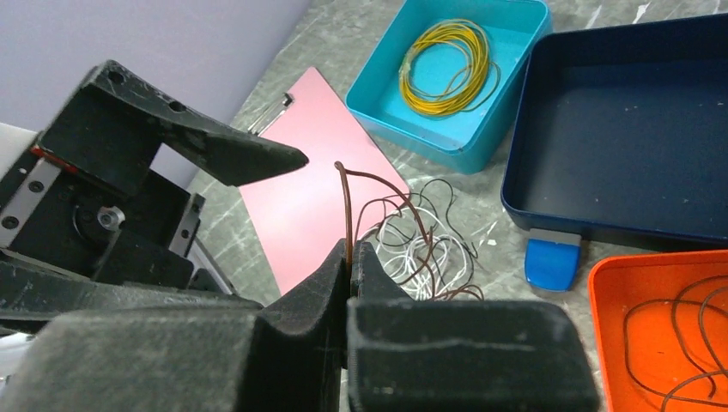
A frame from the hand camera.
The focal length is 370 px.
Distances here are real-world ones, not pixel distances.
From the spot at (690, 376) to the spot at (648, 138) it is 198 mm.
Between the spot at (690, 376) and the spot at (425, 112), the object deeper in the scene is the spot at (425, 112).
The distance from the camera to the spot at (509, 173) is 346 mm.
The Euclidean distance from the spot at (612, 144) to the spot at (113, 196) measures 404 mm.
